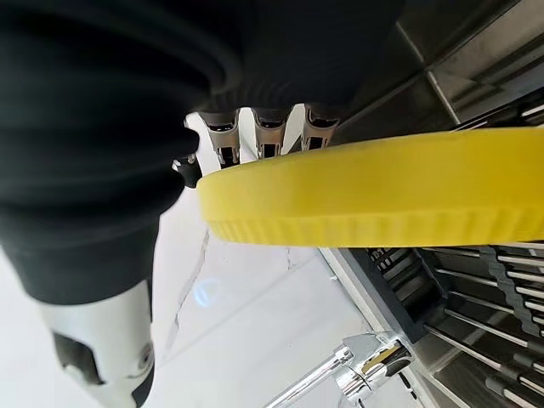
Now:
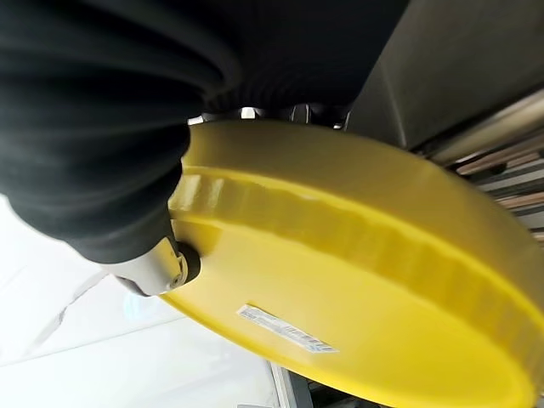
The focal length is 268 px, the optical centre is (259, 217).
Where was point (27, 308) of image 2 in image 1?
[160, 328]
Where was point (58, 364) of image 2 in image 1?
[200, 360]
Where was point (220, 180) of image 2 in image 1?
[344, 226]
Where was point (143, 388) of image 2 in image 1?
[270, 357]
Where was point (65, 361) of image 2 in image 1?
[205, 356]
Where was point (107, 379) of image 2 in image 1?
[240, 359]
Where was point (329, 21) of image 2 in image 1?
on the gripper
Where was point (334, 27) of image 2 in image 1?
on the gripper
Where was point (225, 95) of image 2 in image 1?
on the gripper
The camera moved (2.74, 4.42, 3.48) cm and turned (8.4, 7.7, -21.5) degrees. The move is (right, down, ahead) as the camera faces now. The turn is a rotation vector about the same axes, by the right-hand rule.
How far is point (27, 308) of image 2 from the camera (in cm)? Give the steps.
Same point in image 1: (160, 328)
Lens distortion: small
Without the rotation = (160, 328) rotated by (-8.4, -7.7, 21.5) degrees = (61, 328)
Disparity in x = 61 − 27 = 34 px
Pixels from centre = 61 − 259 = -198 px
Depth = (focal length × move right − pixels from centre × move ahead) ÷ disparity = (268 × 2.74 − (-198) × 3.48) ÷ 34 = (734.32 − (-689.04)) ÷ 34 = 1423.36 ÷ 34 = 41.9 cm
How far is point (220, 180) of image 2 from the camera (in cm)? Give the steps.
Same point in image 1: (344, 226)
Lens distortion: small
Without the rotation = (344, 226) rotated by (-8.4, -7.7, 21.5) degrees = (292, 288)
Disparity in y = 288 − 180 = 108 px
Pixels from centre = 288 − 217 = 71 px
Depth = (focal length × move down − pixels from centre × move ahead) ÷ disparity = (268 × 4.42 − 71 × 3.48) ÷ 108 = (1184.56 − 247.08) ÷ 108 = 937.48 ÷ 108 = 8.7 cm
